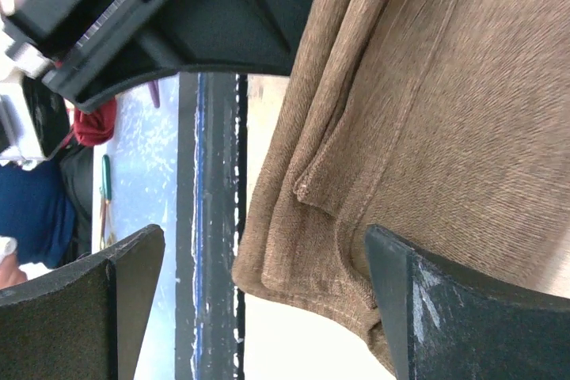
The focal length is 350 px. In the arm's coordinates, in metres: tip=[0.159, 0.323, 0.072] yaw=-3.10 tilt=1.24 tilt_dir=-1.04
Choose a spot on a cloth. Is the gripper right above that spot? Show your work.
Cloth: at (435, 142)
Going straight down, the gripper lands at: (334, 230)
Error right in the image ≈ 0.050 m
Error up in the image ≈ 0.037 m
Image right, in the arm's axes = (cos(yaw), sin(yaw)) = (cos(-3.10), sin(-3.10)) = (-0.999, -0.042)
Image up, in the arm's axes = (-sin(yaw), cos(yaw)) = (0.042, -0.999)
Move = error right × image right + error up × image up = 0.050 × (-0.999, -0.042) + 0.037 × (0.042, -0.999) = (-0.048, -0.039) m
New position = tip + move = (0.159, 0.323) + (-0.048, -0.039) = (0.111, 0.284) m
Distance to move = √((-0.048)² + (-0.039)²) = 0.062 m
Lined up (within 0.02 m)? 0.062 ≥ 0.02, so no
